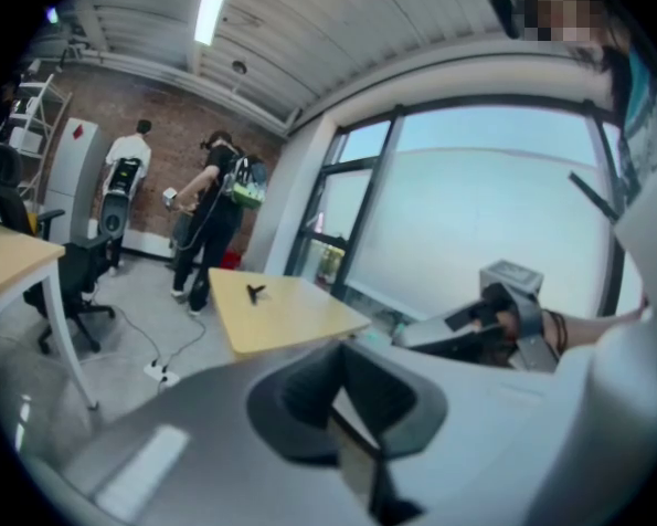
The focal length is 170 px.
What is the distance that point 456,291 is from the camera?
90.1 centimetres

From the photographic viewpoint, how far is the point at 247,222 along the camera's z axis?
287.2 centimetres

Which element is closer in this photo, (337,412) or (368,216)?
(337,412)

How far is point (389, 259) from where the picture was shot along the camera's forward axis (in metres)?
1.30

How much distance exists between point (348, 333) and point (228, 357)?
1.10 m

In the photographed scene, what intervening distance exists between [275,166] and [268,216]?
1.20m

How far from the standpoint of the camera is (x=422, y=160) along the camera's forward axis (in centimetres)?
117.8

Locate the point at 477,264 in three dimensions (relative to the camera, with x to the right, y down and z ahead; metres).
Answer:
(0.932, 0.017, 0.822)

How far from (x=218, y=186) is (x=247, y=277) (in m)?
0.93

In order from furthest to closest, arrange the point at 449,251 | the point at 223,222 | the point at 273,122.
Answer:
the point at 273,122 → the point at 223,222 → the point at 449,251

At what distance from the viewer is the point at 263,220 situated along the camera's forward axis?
8.504 ft

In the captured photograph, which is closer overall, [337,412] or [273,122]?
[337,412]

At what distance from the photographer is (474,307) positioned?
13.5 centimetres

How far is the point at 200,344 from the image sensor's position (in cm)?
112.0

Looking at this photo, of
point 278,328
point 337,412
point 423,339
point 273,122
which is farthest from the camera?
point 273,122

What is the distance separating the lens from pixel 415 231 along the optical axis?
1169mm

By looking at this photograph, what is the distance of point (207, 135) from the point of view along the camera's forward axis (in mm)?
1941

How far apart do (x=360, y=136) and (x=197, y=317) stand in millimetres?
2842

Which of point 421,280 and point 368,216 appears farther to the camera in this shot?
point 368,216

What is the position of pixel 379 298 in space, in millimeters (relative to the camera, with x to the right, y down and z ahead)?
(414, 297, 1310)

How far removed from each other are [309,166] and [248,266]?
1.85 m

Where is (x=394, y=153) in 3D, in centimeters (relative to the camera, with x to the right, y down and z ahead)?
(65.0, -110.1, 139.6)

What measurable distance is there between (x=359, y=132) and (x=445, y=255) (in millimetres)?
1997
